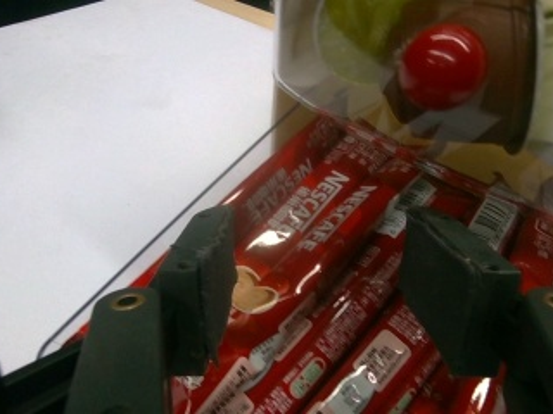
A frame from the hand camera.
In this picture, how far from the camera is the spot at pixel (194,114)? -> That's 298 mm.
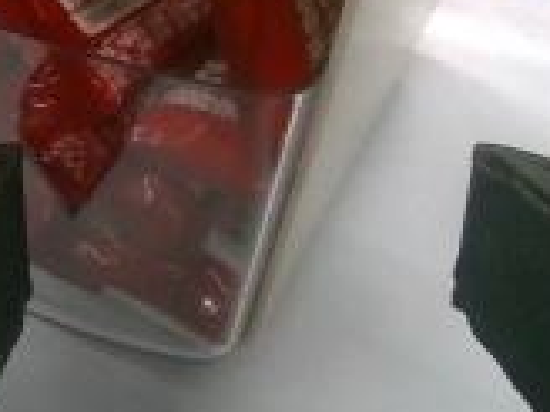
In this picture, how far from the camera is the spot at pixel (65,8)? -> That's 116 mm.
